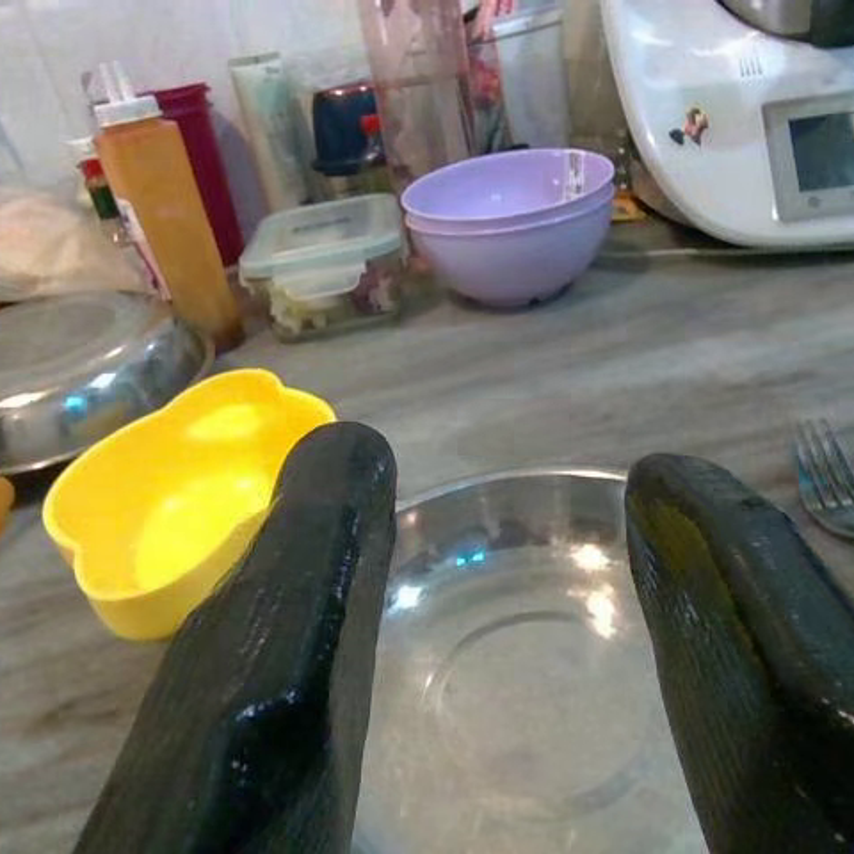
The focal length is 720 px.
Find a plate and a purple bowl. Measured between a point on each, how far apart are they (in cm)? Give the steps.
Plate: at (518, 739), depth ≈ 21.2 cm
Purple bowl: at (506, 267), depth ≈ 45.9 cm
Difference in the image plane ≈ 19.5 cm
Depth difference = 45.9 − 21.2 = 24.7 cm
Straight-line distance = √(difference in the image plane² + depth difference²) = √(19.5² + 24.7²) = 31.5 cm
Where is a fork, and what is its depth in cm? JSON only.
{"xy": [835, 497], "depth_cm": 27.7}
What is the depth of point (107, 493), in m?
0.286
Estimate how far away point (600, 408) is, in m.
0.367
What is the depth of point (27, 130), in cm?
70.6
